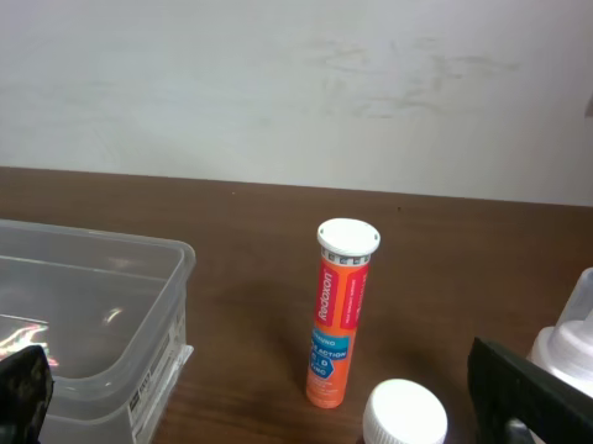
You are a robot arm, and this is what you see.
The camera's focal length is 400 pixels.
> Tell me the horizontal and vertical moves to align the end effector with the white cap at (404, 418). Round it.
right by 6 cm; down by 6 cm
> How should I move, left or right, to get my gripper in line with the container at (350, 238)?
right
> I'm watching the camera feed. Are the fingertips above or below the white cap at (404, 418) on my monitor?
above
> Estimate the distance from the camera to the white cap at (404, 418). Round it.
15 cm
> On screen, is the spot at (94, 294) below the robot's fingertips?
no
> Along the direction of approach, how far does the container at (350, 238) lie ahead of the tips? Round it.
12 cm
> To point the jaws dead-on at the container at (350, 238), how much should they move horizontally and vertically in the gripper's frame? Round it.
right by 6 cm; down by 3 cm
